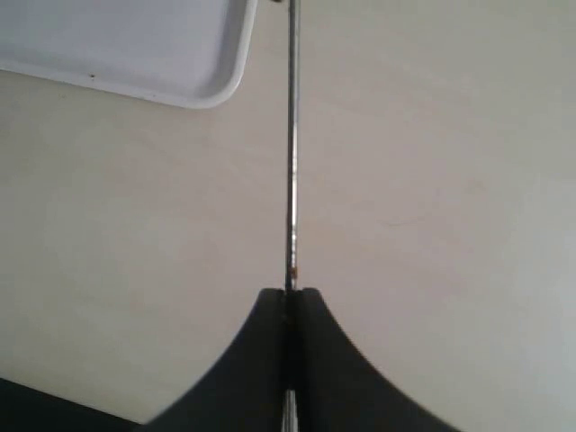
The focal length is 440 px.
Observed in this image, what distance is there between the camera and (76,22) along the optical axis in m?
0.30

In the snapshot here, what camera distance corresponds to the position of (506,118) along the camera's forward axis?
0.30m

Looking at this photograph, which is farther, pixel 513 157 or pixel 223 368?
pixel 513 157

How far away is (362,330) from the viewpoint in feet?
1.03

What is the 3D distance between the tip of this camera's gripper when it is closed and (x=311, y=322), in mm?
26

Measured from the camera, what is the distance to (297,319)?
0.324 ft

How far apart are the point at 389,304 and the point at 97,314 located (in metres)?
0.20

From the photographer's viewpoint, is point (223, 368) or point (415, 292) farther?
point (415, 292)

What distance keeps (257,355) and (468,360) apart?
0.28 m

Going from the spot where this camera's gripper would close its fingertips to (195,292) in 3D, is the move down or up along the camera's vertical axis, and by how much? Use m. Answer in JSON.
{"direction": "down", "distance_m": 0.032}

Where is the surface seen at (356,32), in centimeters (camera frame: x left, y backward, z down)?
(-4.7, -30.0, -11.1)

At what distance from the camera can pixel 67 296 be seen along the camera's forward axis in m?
0.31

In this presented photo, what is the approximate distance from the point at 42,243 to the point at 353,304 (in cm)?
22.0

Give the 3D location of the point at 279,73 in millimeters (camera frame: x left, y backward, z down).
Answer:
(5, -302, -85)

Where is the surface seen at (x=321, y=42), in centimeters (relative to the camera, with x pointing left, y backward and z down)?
(-2.4, -30.1, -10.5)

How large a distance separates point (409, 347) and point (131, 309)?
19.8 centimetres

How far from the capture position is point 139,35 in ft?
0.98

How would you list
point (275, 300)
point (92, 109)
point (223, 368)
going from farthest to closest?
point (92, 109)
point (275, 300)
point (223, 368)

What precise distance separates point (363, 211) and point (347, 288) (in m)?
0.06

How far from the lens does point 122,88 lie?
29.5cm

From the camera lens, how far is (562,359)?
316mm

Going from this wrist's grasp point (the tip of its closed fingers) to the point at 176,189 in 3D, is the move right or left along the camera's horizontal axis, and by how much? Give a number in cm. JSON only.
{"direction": "left", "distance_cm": 7.7}

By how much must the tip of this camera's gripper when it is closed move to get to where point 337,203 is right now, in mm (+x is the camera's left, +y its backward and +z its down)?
(-34, -188, -30)

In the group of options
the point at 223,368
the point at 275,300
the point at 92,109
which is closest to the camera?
the point at 223,368

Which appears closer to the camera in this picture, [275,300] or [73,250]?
[275,300]

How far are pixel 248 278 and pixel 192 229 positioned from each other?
53 millimetres

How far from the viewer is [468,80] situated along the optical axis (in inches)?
11.92
